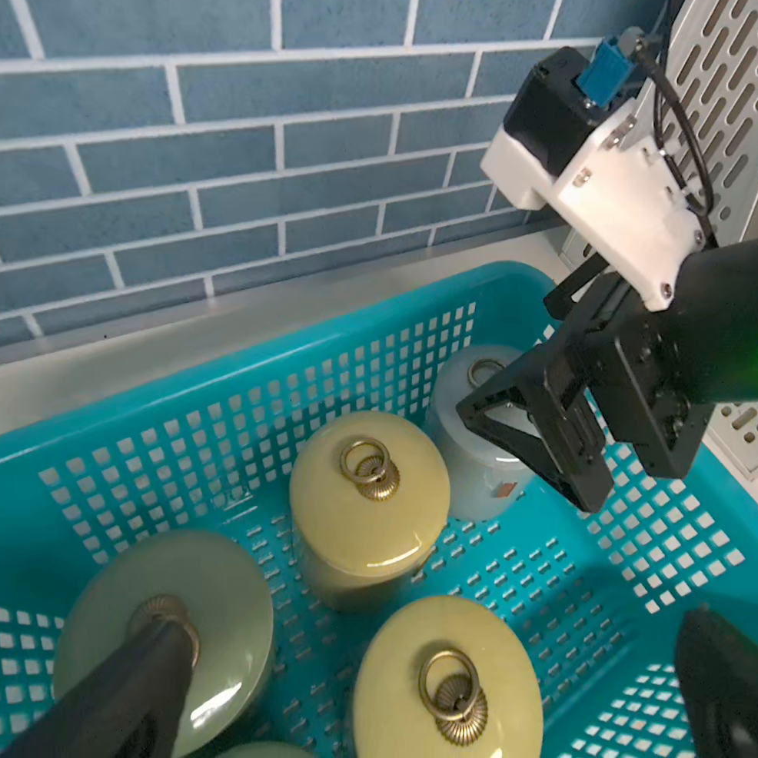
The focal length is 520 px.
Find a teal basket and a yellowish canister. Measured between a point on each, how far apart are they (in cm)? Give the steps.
Teal basket: pixel (14, 519), depth ≈ 23.5 cm
Yellowish canister: pixel (368, 483), depth ≈ 24.9 cm
Gap in the image plane ≈ 16.0 cm
Depth gap = 24.9 - 23.5 = 1.4 cm
Total distance = √(gap in the image plane² + depth gap²) = √(16.0² + 1.4²) = 16.1 cm
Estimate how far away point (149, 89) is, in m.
0.306
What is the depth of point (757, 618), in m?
0.267
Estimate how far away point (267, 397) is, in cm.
28.6
